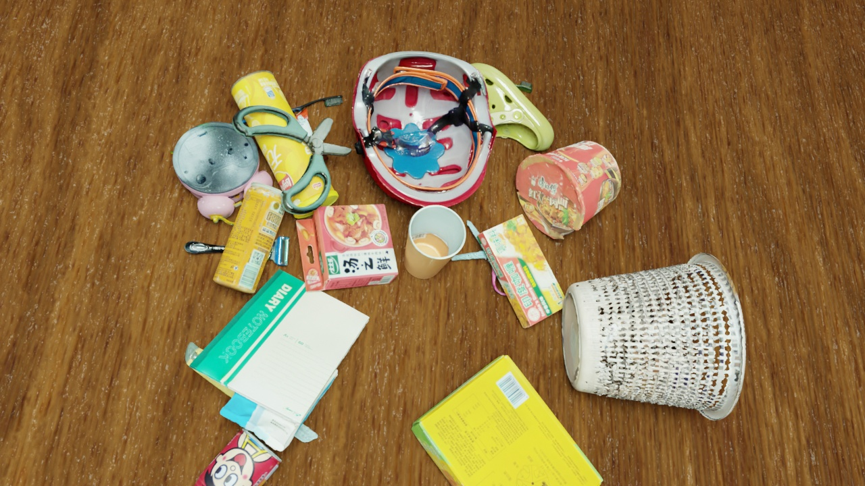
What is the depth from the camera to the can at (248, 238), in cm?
84.9
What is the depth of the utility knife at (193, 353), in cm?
82.4
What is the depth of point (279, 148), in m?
0.88
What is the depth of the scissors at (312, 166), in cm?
85.8
